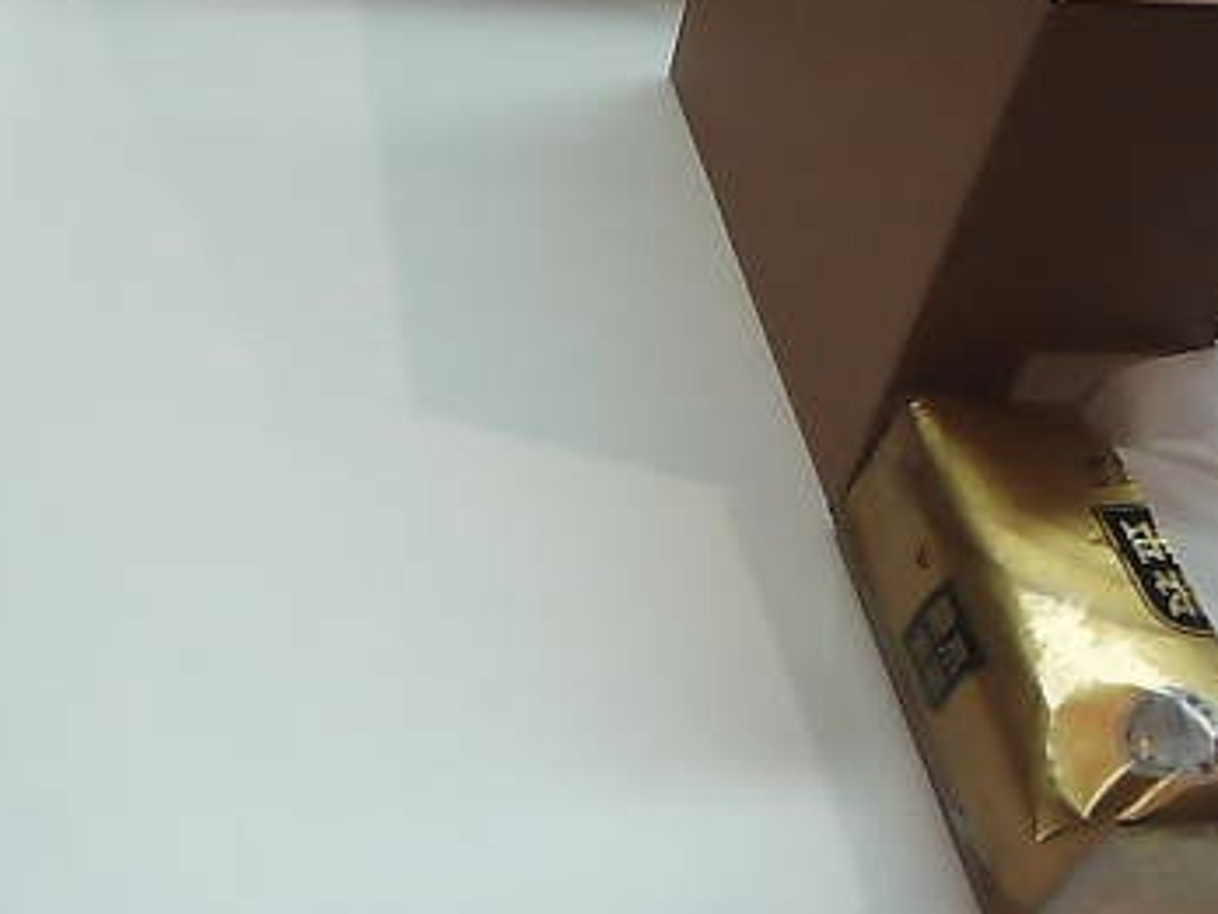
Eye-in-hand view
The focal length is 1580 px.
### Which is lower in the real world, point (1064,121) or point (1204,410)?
point (1204,410)

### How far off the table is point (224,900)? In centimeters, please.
0.0 centimeters

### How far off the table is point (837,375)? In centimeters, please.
3.3 centimeters

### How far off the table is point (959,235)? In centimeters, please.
10.8 centimeters

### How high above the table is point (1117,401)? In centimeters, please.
7.1 centimeters

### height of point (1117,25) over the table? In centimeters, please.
16.9 centimeters

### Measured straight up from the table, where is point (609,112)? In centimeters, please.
0.0 centimeters

